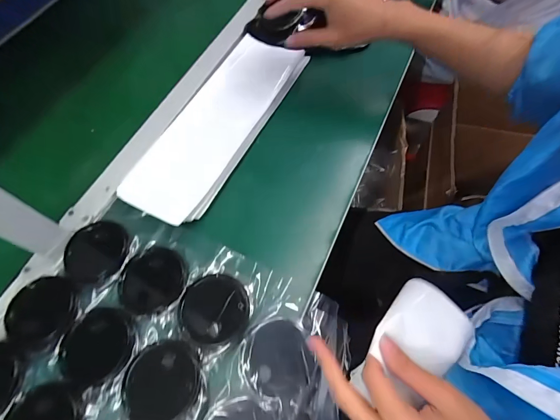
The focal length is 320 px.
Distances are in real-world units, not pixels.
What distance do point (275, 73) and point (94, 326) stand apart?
429mm

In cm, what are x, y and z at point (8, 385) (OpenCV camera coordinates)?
(-28.5, 18.4, 33.9)

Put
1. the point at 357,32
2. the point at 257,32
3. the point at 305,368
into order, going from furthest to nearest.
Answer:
the point at 257,32 → the point at 357,32 → the point at 305,368

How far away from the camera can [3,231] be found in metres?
0.33

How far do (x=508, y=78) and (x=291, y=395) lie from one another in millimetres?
852

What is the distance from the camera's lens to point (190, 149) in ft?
1.68

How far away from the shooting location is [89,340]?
1.152ft

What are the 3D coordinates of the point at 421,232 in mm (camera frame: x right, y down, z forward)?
(225, 36, 515)

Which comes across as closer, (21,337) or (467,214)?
(21,337)

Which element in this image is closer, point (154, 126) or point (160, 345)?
point (160, 345)

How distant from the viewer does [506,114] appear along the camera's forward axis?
831 mm

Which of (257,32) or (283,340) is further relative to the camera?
(257,32)

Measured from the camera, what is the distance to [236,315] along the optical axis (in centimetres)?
36.0

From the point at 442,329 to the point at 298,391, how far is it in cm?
15.6

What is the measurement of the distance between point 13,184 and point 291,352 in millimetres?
693

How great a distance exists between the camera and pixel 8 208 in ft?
1.07

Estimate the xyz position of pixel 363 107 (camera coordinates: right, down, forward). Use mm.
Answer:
(162, -199, 625)

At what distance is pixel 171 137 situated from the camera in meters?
0.49

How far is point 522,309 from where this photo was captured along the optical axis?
37.7 centimetres

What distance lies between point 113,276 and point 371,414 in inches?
12.13

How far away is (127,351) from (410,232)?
1.409 feet

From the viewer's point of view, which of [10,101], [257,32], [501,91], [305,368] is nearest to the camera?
[305,368]

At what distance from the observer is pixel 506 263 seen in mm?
357
